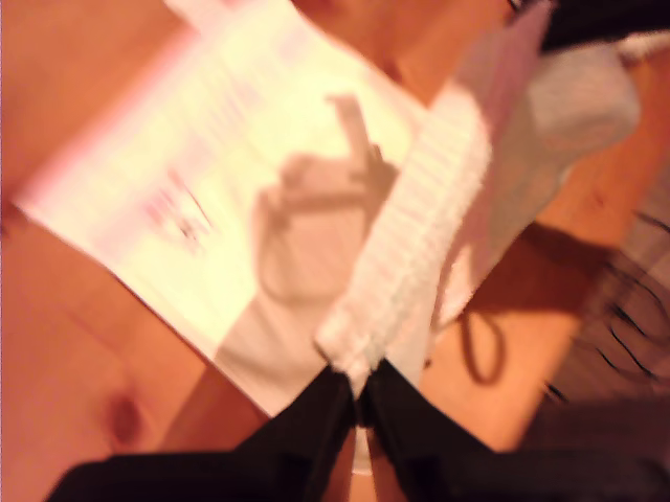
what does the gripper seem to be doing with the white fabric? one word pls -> grasping
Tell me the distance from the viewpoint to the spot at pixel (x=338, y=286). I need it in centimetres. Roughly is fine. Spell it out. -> Thirty-one centimetres.
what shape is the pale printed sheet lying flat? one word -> rectangular
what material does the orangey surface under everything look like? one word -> wood
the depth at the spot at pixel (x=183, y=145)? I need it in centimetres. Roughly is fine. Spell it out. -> Thirty centimetres.
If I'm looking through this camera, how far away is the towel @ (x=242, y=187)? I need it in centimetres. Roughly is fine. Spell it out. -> Thirty-one centimetres.
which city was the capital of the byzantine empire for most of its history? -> it was constantinople, which is now istanbul.
